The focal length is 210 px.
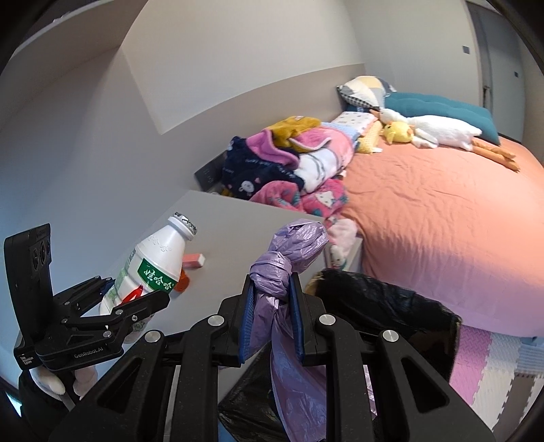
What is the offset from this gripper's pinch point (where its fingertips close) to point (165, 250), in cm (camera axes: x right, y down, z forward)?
(-9.7, -1.7, 4.0)

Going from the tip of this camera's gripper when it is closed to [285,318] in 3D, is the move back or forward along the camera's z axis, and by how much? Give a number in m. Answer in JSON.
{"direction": "back", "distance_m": 0.030}

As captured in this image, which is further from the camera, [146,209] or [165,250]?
[146,209]

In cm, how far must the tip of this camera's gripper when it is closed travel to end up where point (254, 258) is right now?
24.1

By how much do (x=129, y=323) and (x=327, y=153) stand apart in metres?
0.837

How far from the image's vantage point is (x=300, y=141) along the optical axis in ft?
2.490

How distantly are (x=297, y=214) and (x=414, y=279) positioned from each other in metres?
0.592

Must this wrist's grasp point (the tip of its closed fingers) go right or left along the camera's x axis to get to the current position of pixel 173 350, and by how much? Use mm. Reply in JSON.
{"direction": "left", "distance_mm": 38}

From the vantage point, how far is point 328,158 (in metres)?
0.786

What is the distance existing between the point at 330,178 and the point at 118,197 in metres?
0.762

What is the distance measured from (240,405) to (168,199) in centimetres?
60.7

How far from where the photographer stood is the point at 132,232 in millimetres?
541

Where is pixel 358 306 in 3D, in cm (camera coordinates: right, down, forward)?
(18.5, 16.8, 40.2)

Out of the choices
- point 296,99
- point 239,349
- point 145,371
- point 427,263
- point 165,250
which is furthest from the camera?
point 296,99

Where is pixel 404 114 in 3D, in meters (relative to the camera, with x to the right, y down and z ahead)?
(0.992, -0.860, 1.166)

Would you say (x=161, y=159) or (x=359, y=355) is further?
(x=161, y=159)

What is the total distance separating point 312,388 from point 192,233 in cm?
16.7

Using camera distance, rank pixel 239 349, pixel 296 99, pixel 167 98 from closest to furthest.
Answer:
pixel 239 349 < pixel 167 98 < pixel 296 99

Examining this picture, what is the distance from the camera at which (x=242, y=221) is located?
1.489ft

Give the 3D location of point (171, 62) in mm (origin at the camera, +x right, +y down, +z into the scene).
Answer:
(-331, -542, 456)

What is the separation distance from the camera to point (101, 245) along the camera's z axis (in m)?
0.461

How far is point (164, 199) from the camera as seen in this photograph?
60.6cm

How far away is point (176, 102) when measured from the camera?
0.532m

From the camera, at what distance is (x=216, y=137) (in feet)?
2.287

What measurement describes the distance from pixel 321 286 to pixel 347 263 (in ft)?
0.949

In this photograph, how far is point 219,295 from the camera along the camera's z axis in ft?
1.076

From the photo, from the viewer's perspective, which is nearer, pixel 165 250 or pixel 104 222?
pixel 165 250
